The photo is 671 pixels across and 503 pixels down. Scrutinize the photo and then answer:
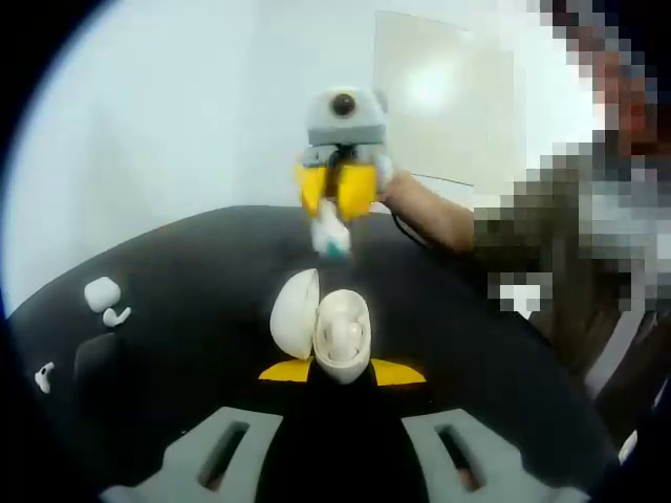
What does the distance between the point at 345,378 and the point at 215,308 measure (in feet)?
0.419

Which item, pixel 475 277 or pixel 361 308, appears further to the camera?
pixel 475 277

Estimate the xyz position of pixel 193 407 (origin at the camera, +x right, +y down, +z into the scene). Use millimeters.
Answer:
(-76, 77, 74)

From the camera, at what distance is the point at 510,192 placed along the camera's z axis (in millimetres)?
663

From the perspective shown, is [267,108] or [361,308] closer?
[361,308]

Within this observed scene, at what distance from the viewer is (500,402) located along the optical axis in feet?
0.269

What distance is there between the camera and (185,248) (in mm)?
291

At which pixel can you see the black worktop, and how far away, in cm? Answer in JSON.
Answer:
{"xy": [189, 315], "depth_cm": 14.5}

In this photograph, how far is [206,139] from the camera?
535 mm

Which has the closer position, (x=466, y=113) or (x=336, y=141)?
(x=336, y=141)

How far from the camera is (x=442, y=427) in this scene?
0.051 m

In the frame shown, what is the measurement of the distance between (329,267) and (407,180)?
161 millimetres

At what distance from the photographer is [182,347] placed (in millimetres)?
112

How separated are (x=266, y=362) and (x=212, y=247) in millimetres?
256

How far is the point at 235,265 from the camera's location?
9.74 inches

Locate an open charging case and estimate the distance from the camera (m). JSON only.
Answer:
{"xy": [341, 335], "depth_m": 0.092}

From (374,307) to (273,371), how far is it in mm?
114

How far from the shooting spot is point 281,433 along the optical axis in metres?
0.052

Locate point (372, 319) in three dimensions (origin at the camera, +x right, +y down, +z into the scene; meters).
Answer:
(0.024, 0.049, 0.168)
